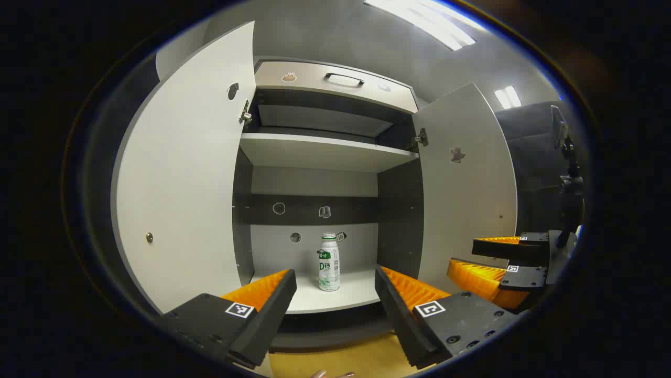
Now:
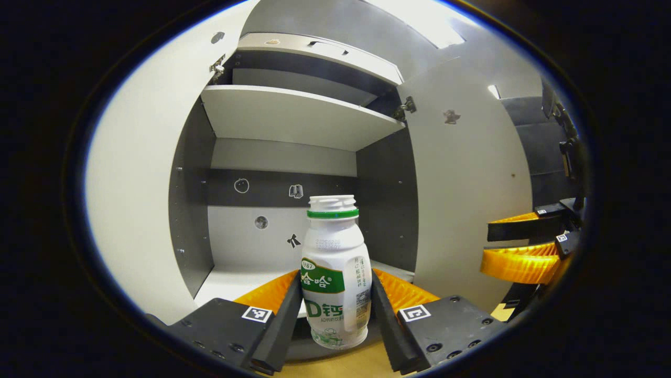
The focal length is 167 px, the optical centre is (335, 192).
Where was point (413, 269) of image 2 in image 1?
[416, 274]
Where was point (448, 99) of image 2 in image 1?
[457, 134]
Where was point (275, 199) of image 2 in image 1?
[307, 219]
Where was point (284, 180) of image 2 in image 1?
[314, 203]
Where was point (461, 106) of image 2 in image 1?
[467, 143]
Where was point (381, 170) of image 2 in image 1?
[397, 194]
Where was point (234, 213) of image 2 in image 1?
[272, 231]
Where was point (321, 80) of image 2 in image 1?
[341, 111]
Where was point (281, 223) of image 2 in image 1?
[312, 238]
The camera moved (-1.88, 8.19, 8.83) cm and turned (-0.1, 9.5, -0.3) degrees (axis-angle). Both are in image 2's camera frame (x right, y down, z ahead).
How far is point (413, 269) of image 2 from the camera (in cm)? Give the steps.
In image 1: (416, 274)
Lens distortion: too large to triangulate
Estimated depth ≈ 35.3 cm
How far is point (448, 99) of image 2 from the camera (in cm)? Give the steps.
In image 1: (457, 134)
Lens distortion: too large to triangulate
Estimated depth ≈ 25.5 cm
